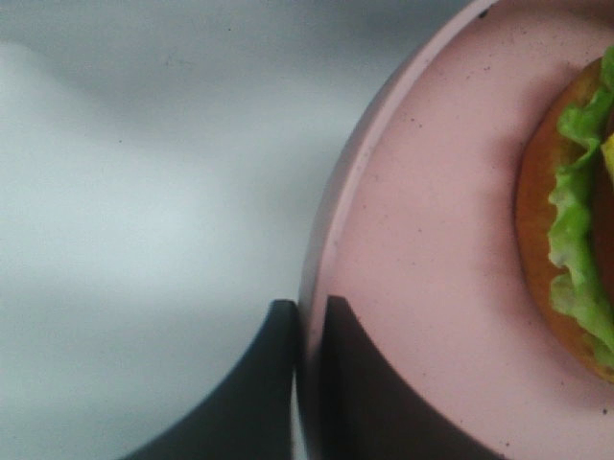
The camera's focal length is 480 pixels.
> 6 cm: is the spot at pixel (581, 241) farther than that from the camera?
yes
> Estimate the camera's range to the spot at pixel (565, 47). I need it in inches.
5.7 in
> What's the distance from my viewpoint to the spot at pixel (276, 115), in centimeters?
27.0 cm
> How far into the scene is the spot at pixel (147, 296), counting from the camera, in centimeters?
24.3 cm
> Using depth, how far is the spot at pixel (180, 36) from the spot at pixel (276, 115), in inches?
2.5 in
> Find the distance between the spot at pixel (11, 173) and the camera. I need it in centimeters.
21.1 cm
